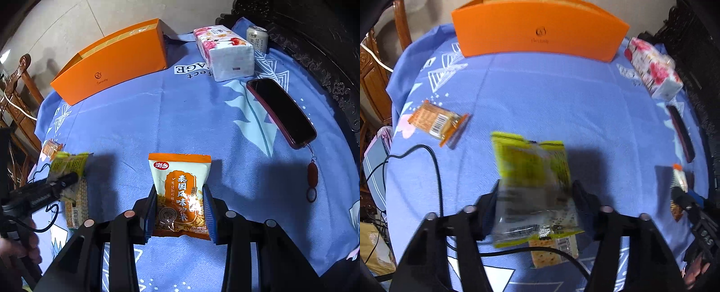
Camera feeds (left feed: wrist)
**Question:** I'm trying to tell which is farther from the camera, the orange rice-snack bag at pixel (180, 193) or the phone at pixel (281, 111). Use a full sentence.
**Answer:** When the orange rice-snack bag at pixel (180, 193) and the phone at pixel (281, 111) are compared by camera distance, the farther is the phone.

**Question:** Which object, point (201, 224) or point (119, 111), has more distance to the camera? Use a full sentence.
**Answer:** Comparing how far point (201, 224) and point (119, 111) are from the camera, the farther is point (119, 111).

**Question:** Depth reading at point (212, 88)? Use a full sentence.
**Answer:** Point (212, 88) appears at a camera distance of 237 mm.

**Question:** distance camera point (270, 171)
Use a full sentence.
**Answer:** From the lens, point (270, 171) is about 156 mm away.

**Question:** distance from the orange rice-snack bag at pixel (180, 193) to the phone at pixel (281, 111)? Use a full sentence.
**Answer:** The distance of the orange rice-snack bag at pixel (180, 193) from the phone at pixel (281, 111) is about 215 mm.

